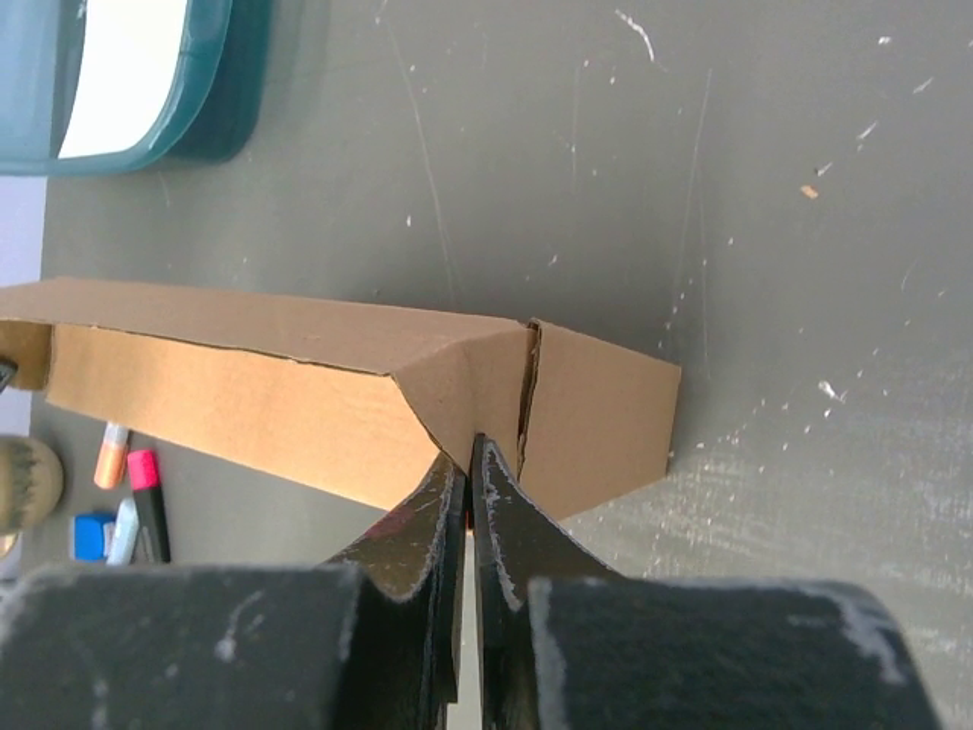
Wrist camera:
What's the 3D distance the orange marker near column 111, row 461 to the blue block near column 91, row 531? Roughly 72mm.
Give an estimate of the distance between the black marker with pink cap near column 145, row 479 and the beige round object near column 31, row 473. Roughly 157mm.
